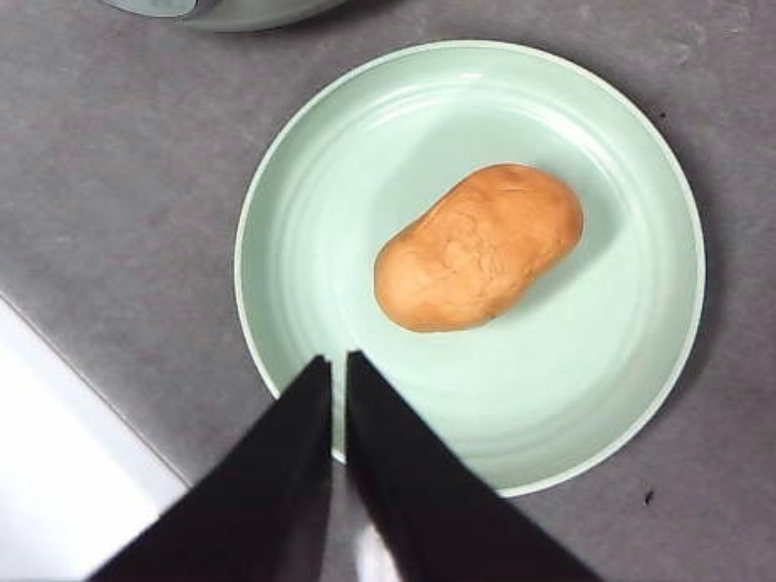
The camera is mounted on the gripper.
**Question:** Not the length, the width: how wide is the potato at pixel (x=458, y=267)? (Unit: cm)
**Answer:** 5.0

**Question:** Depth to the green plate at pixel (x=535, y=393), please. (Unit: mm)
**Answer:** 324

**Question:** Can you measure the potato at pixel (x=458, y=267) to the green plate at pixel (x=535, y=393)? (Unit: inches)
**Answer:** 2.8

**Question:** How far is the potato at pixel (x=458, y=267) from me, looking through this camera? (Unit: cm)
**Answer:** 29.7

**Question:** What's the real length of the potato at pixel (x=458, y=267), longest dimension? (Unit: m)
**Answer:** 0.089

